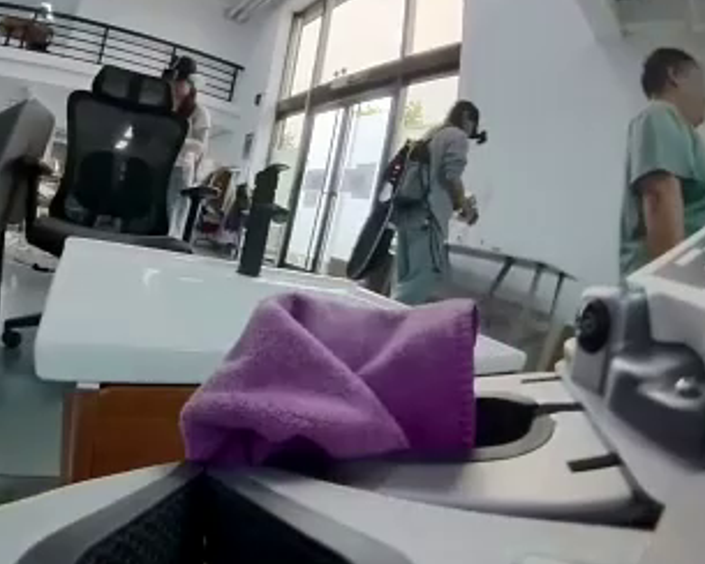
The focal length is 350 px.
### Can you tell how far the spot at (x=112, y=86) is from the camera?
1: 72.6 centimeters 2: 107.4 centimeters 3: 159.0 centimeters
2

### What's the spatial distance between the spot at (x=139, y=405) and the spot at (x=112, y=86)?
1: 149.1 centimeters 2: 476.0 centimeters 3: 323.3 centimeters 4: 219.6 centimeters
1

### How far away does the spot at (x=114, y=17) sit from the point where this was shot?
1: 1184.9 centimeters 2: 663.2 centimeters 3: 371.2 centimeters 4: 207.7 centimeters
3

### In this image, is the spot at (x=389, y=401) over 25 centimeters away from the camera?
1: No 2: Yes
1

